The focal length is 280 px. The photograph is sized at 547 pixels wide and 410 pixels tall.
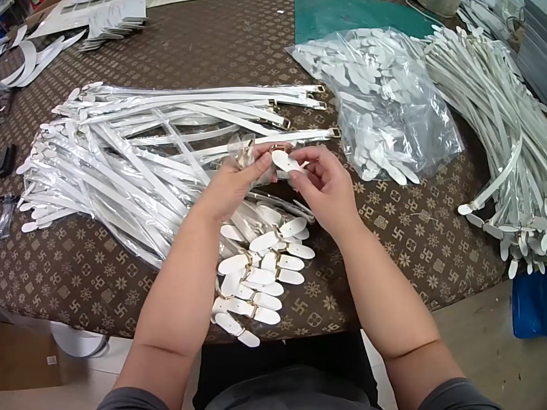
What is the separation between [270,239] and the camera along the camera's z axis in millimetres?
388

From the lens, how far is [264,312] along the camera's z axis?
0.38 meters

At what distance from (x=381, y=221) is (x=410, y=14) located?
2.738ft

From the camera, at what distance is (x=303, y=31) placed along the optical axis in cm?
69.9

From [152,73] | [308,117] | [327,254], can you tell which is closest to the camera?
[327,254]

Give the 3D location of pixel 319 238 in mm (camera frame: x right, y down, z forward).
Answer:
(73, 52, 436)

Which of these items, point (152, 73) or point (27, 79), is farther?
point (27, 79)

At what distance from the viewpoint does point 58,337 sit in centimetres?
94.4

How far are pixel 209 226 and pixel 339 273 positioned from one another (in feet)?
0.68

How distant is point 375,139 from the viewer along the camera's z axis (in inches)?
19.51

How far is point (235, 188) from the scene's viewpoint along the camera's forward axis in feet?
1.18

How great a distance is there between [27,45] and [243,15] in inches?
35.57

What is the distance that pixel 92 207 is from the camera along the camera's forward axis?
0.42 metres

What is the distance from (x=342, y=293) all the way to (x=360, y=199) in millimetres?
162

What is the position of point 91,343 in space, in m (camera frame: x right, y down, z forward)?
(-0.764, 0.627, 0.935)

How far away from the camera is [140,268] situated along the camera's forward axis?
412 mm

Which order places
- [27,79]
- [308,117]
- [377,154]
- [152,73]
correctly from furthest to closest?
[27,79] > [152,73] > [308,117] > [377,154]

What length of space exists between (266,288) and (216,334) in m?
0.10

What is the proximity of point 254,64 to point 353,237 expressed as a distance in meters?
0.49

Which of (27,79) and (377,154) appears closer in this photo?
(377,154)

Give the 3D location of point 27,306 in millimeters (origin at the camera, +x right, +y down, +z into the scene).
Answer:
(-445, 199, 348)

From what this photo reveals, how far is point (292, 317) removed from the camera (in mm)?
386

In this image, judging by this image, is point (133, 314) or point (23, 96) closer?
point (133, 314)
